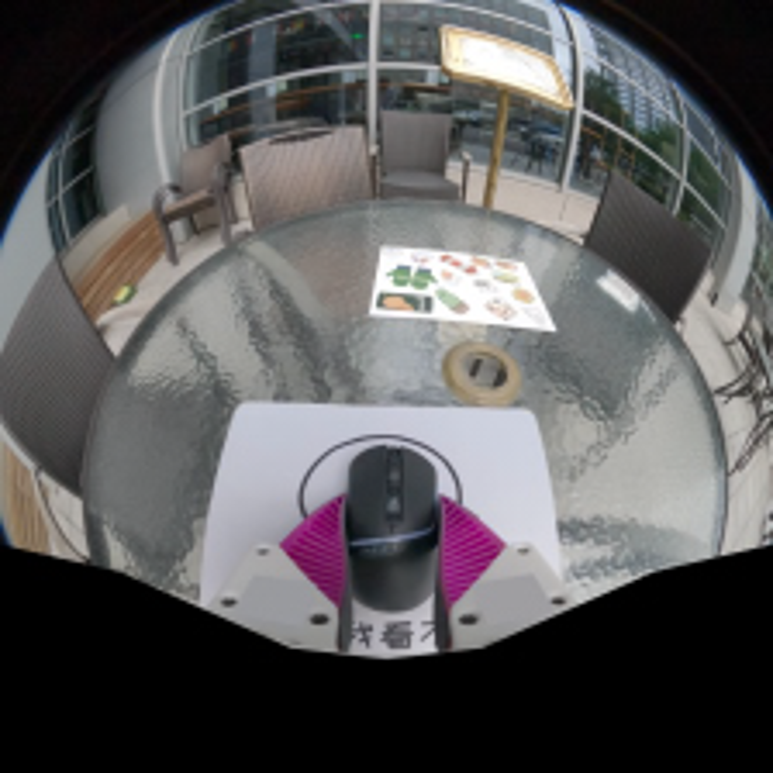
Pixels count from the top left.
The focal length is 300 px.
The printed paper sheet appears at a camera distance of 13.8 in.
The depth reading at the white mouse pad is 8.8 in.
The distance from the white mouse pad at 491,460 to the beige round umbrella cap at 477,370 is 3.5 in.
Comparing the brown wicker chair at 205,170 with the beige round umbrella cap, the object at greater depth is the brown wicker chair.
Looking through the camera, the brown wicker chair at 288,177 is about 35.3 in away.
